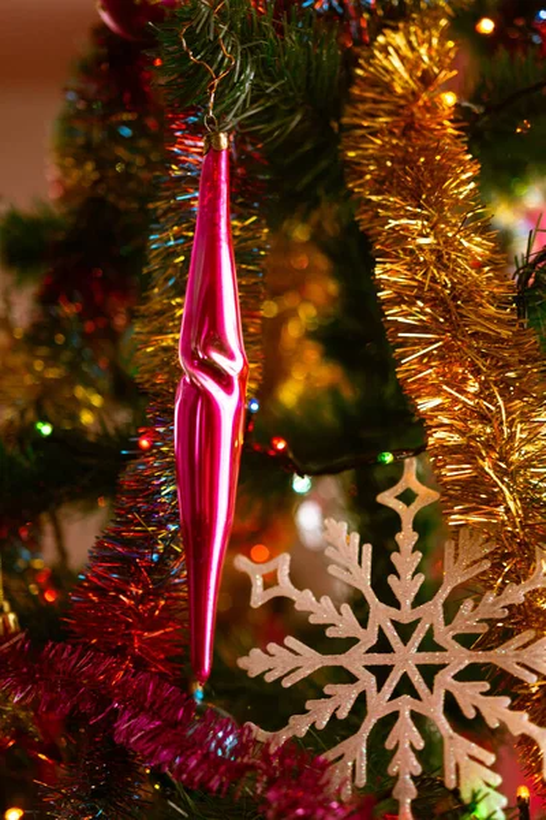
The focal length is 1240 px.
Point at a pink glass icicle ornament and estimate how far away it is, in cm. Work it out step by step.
Pixel: (208, 401)
Edge pixels: (199, 684), (216, 134)
Size in pixels = √((216 − 199)² + (684 − 134)²) = 550 px
True size ≈ 14.0 cm
Distance = focal length × true size / size in pixels = 1240 × 14.0 / 550 = 31.6 cm
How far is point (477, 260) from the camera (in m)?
0.347
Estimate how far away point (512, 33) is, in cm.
46.8
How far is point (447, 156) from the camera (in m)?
0.365
